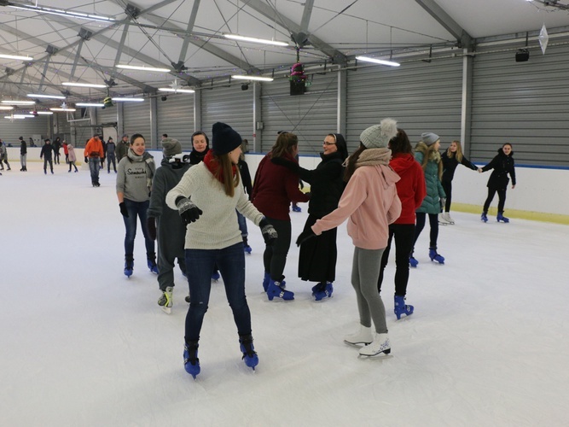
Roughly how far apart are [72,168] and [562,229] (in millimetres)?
19385

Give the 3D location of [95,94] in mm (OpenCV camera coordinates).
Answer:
(-10428, -6586, 27614)

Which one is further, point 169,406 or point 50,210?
point 50,210

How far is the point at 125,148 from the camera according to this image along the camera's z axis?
6.45 m

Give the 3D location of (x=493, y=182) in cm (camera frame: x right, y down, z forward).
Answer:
(347, -52, 818)

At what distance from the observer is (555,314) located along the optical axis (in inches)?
145

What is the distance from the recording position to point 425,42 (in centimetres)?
1243

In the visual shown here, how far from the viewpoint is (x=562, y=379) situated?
2653 millimetres

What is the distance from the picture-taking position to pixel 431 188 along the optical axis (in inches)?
193

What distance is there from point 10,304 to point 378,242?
2917mm

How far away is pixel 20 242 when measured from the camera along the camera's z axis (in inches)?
245

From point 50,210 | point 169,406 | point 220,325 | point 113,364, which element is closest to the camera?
point 169,406

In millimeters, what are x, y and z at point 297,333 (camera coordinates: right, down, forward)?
(86, 801, 3312)

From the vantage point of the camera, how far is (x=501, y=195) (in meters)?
8.18

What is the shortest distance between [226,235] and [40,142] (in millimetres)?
33873

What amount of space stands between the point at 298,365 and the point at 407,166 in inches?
62.5

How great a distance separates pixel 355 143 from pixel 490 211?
21.6ft

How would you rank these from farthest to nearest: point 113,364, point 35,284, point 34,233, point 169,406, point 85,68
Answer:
point 85,68, point 34,233, point 35,284, point 113,364, point 169,406

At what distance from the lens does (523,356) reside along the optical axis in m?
2.96

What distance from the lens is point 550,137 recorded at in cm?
1083

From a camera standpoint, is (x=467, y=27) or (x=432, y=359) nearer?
(x=432, y=359)

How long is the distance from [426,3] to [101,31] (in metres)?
10.9
